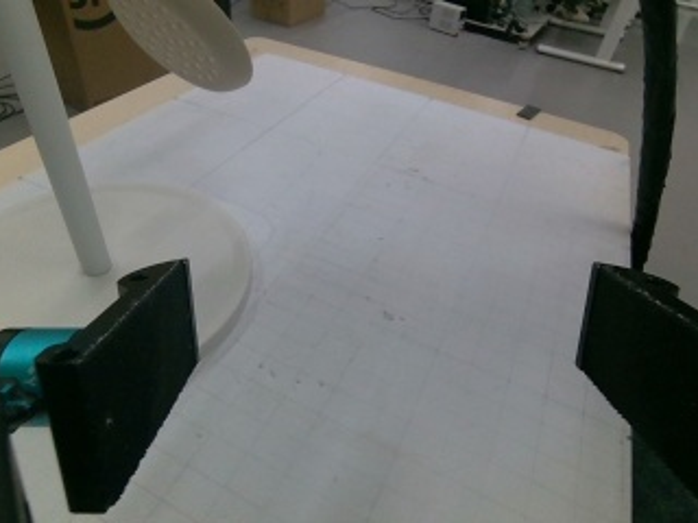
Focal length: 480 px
Pixel (112, 212) sits 0.368 m from the camera.
The actual distance between pixel (411, 391) and pixel (448, 473) is close to 0.052 m.
Pixel (568, 482) sits 0.261 m from the camera.
The z-distance from the camera to pixel (448, 473) is 0.257 m.
Looking through the camera, pixel (568, 88) is about 2.577 m away.
